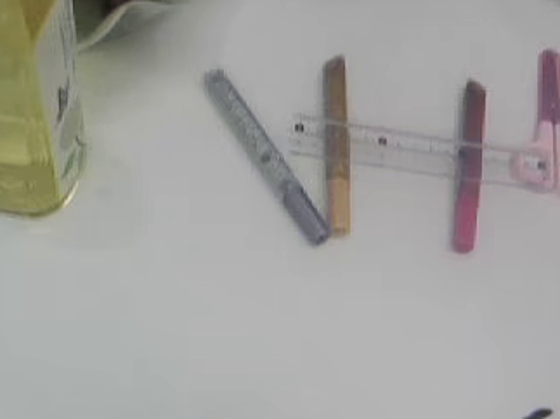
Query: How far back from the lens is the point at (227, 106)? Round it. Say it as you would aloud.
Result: Twenty inches.
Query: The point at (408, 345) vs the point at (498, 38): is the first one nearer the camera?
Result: Yes.
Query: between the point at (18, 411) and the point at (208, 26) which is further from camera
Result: The point at (208, 26).
